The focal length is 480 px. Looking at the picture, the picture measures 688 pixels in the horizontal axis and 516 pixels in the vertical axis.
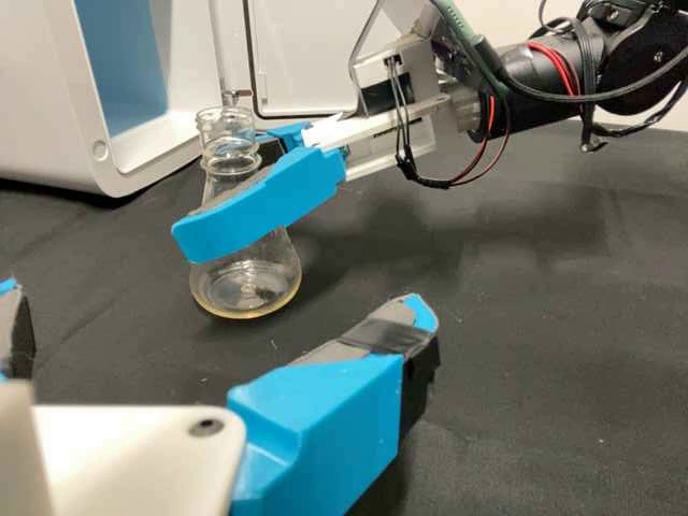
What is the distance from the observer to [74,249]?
420 mm

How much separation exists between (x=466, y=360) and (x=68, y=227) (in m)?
0.379

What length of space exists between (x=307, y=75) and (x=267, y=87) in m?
0.058

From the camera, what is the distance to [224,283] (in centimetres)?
32.6

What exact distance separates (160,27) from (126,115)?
12.2cm

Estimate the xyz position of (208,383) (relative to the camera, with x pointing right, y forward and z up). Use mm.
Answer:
(-80, 288, -74)

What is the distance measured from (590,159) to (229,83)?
1.558ft

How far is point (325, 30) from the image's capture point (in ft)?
2.074

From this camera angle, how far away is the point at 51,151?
18.06 inches

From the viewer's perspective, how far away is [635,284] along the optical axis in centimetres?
37.8

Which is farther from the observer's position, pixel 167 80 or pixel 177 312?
pixel 167 80

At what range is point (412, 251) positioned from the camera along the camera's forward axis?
420 mm

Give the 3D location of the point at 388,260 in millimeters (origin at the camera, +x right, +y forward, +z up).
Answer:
(40, 406, -1)

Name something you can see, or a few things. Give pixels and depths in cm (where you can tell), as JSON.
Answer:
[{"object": "white incubator", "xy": [65, 140], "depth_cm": 44.6}, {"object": "clear glass flask", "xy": [245, 284]}]

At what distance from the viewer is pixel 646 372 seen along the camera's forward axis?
29.7 centimetres

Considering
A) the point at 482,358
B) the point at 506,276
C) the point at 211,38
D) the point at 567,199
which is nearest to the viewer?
the point at 482,358

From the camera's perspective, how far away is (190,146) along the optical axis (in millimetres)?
596

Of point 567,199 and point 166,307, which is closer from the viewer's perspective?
point 166,307
